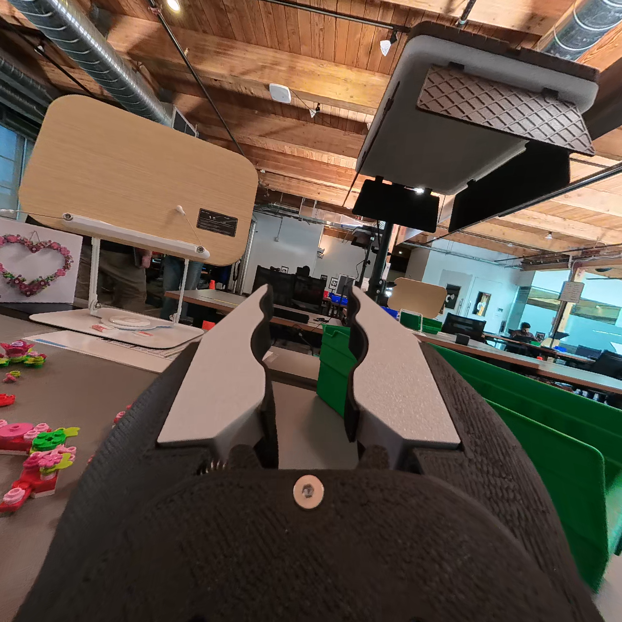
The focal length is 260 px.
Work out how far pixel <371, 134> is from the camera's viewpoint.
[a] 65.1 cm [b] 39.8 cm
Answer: [b] 39.8 cm
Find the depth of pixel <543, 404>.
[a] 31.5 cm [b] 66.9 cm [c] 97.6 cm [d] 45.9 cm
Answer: [a] 31.5 cm
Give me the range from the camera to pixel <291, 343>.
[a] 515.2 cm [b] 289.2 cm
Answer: [b] 289.2 cm
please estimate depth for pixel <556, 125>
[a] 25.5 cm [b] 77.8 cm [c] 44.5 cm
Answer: [a] 25.5 cm
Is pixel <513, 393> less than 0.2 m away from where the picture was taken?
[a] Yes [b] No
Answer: [b] No
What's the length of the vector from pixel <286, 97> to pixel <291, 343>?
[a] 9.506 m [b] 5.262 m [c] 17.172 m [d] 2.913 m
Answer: [d] 2.913 m
